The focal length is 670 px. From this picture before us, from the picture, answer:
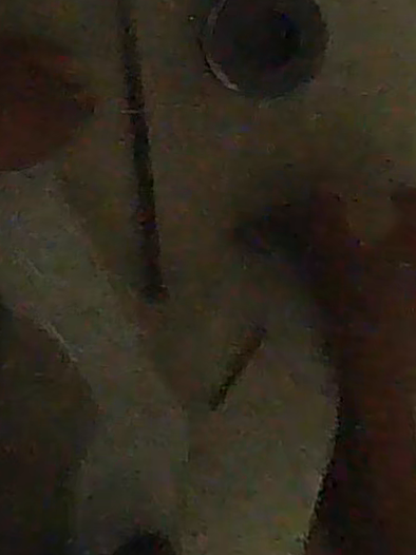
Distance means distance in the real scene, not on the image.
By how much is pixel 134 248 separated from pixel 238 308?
0.354ft

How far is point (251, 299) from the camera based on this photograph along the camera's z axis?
1.961ft

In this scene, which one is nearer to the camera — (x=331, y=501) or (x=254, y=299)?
(x=331, y=501)

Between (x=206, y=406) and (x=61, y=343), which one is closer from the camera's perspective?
(x=61, y=343)

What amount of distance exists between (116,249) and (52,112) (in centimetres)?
12.4

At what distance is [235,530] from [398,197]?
30.5 cm

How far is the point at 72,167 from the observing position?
53.4 cm

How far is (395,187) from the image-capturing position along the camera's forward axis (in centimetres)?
55.7

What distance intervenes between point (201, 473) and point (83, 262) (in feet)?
0.67

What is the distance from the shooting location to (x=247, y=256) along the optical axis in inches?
23.48

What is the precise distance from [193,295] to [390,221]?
174 mm

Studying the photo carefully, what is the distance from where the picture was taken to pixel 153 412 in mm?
598

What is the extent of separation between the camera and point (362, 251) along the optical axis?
1.892 feet

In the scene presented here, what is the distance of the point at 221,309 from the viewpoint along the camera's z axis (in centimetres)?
60.0

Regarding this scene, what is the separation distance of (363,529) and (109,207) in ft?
0.93

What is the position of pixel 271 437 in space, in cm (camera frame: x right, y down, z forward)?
(5.1, 12.9, 61.2)

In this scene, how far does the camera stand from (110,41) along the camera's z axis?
50.6 cm

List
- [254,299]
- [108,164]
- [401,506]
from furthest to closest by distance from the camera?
[254,299] → [108,164] → [401,506]

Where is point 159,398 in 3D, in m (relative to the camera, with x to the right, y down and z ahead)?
(-0.043, 0.099, 0.599)

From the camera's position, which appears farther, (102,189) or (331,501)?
(102,189)

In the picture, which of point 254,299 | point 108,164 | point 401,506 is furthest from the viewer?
point 254,299

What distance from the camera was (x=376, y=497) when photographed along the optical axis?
16.64 inches

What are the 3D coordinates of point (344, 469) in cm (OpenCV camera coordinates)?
(7.7, 10.7, 43.0)
